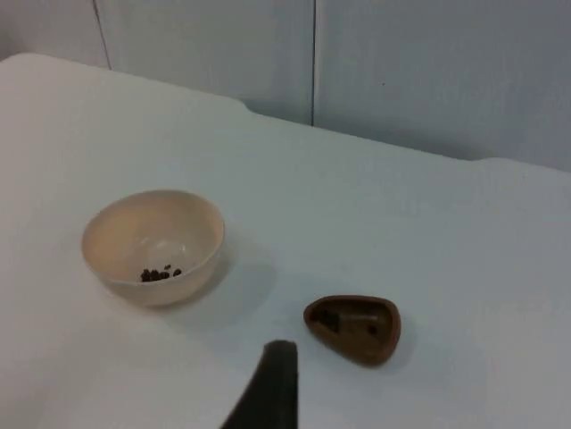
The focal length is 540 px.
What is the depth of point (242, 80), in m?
0.884
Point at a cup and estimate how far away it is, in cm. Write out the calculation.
Position in the image: (355, 329)
Edges: (305, 309), (398, 340)
Span in the image = √((398 − 305)² + (340 − 309)²) = 98 px
True span ≈ 9.4 cm
Depth = focal length × true span / span in the image = 540 × 9.4 / 98 = 51.8 cm
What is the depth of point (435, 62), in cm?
73.0
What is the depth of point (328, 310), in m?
0.545
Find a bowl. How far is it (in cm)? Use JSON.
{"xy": [153, 233], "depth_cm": 62.4}
